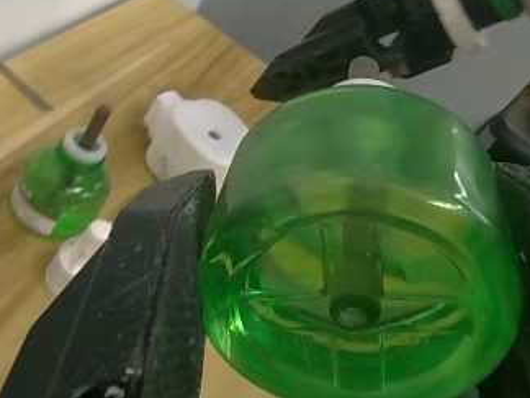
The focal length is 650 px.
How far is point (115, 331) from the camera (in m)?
0.063
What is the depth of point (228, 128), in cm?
41.8
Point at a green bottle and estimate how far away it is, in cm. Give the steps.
Location: (360, 275)
Opposite edges: (205, 250), (512, 250)
Span in the image = 512 - 205 = 307 px
Real span: about 3.9 cm
Distance = focal length * real span / span in the image = 650 * 3.9 / 307 = 8.3 cm
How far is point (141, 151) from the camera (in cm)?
41.4
